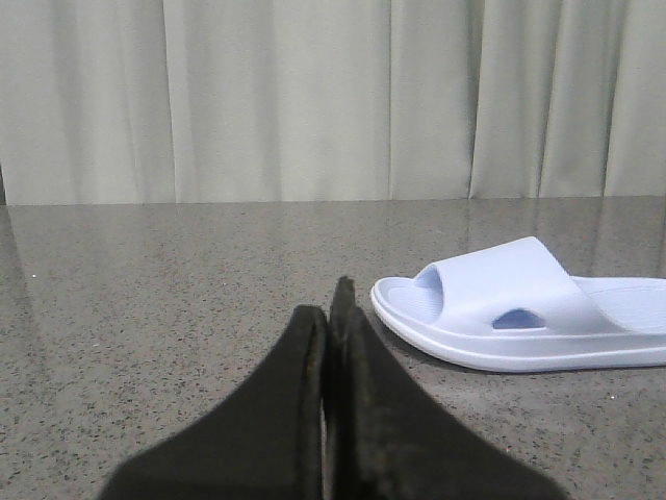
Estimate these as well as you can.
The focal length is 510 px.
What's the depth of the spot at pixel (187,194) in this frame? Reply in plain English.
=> It's 76.9 cm away.
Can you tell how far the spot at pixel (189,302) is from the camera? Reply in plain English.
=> Somewhere near 42.2 cm.
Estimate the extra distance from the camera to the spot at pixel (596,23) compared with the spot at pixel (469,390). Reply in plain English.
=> Just about 39.2 cm.
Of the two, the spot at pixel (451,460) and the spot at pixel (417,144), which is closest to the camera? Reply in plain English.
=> The spot at pixel (451,460) is nearer.
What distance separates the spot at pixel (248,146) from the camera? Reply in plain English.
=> It's 74.4 cm away.
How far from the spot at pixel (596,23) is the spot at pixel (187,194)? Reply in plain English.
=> I get 61.9 cm.
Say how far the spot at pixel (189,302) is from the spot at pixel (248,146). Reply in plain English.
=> Just about 36.9 cm.
